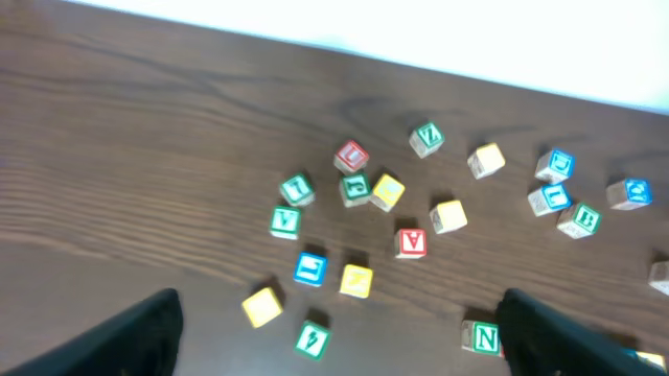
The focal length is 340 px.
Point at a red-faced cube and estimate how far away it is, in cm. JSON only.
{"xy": [410, 236], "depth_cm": 39.1}
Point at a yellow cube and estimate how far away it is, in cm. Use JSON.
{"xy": [261, 306], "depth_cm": 35.6}
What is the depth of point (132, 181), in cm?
42.1
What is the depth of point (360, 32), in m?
0.477
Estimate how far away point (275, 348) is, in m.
0.371
